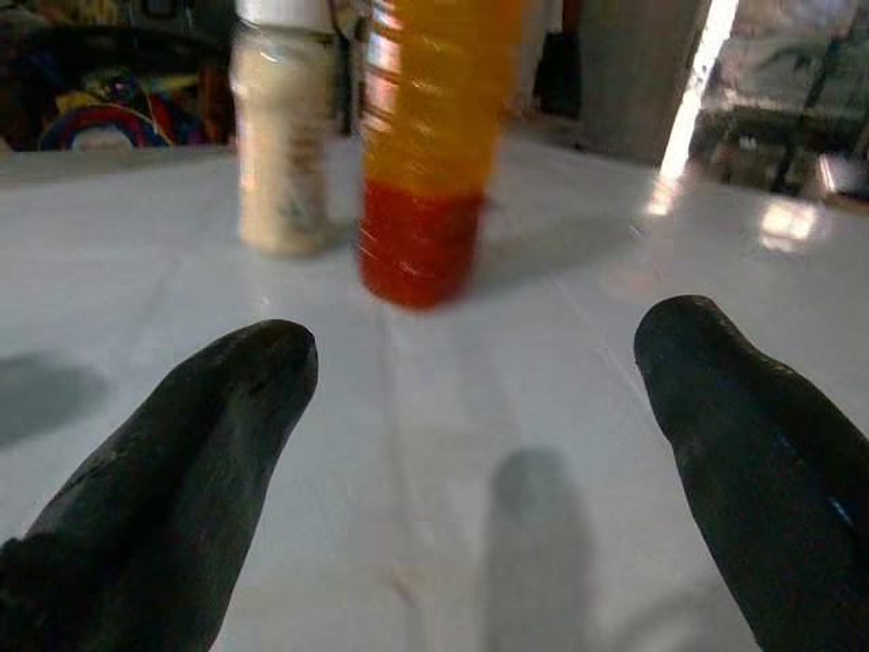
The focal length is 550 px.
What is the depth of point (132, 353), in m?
0.248
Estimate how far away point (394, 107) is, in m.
0.221
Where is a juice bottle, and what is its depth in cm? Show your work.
Pixel: (427, 144)
Endpoints: (364, 150), (493, 156)
Size in pixels = sqrt((493 - 364)**2 + (156 - 150)**2) = 129 px
Physical size ~ 5.6 cm
Distance from the camera = focal length * physical size / size in pixels = 550 * 5.6 / 129 = 23.9 cm
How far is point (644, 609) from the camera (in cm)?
16.3
